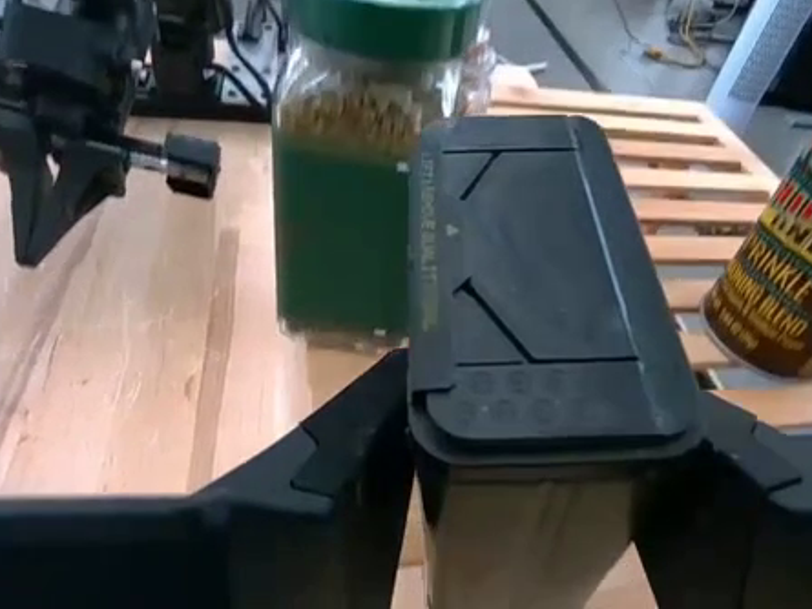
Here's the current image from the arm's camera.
To fit around the black lid seen at 553,378, the fingers should spread 0.034 metres.
